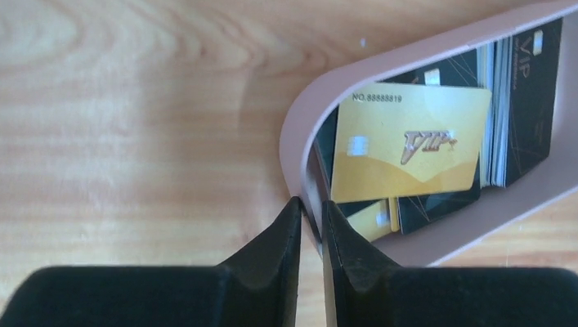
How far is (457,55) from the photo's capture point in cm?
15.6

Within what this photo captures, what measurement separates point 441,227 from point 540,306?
0.545ft

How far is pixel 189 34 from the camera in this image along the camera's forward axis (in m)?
0.146

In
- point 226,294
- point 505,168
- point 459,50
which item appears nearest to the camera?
point 226,294

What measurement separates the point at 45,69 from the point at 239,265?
11.3 cm

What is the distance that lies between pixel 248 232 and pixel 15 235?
97 millimetres

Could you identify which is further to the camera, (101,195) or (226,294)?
(101,195)

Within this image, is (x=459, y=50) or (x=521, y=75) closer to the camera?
(x=459, y=50)

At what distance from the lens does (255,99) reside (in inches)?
6.40

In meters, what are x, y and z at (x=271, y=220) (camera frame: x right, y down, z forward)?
(-0.009, 0.029, 0.185)

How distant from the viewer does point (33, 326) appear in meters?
0.032

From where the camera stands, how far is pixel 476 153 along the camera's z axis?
0.175 metres

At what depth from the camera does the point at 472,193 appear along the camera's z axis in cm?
18.4

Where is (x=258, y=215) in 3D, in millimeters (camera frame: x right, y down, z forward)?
(-15, 26, 182)

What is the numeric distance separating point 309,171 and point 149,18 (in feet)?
0.290

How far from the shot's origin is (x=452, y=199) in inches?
7.10

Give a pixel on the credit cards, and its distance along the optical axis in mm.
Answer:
(408, 145), 161 mm

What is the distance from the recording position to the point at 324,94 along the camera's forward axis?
13.9cm
